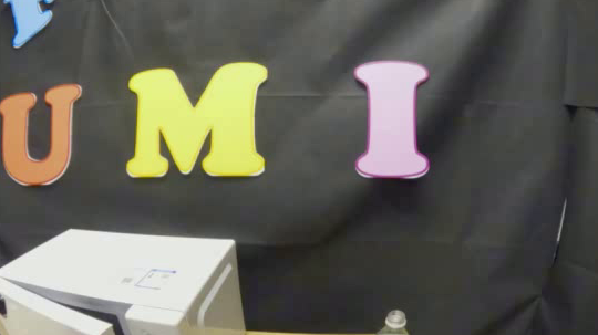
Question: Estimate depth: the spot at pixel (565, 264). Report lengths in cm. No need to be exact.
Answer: The spot at pixel (565, 264) sits about 66 centimeters away.

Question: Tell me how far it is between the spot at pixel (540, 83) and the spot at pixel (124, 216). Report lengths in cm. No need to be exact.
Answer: It's about 110 centimeters.

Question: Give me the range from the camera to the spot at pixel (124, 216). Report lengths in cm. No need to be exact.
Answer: I'd estimate 83 centimeters.

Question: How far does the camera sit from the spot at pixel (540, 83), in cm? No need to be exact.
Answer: It's roughly 70 centimeters from the lens.

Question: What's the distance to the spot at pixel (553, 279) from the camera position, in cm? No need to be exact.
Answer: Approximately 69 centimeters.

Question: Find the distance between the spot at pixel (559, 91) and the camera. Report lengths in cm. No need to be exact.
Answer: 69 centimeters, roughly.

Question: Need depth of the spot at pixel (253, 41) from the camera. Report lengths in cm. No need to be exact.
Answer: Depth: 81 centimeters.

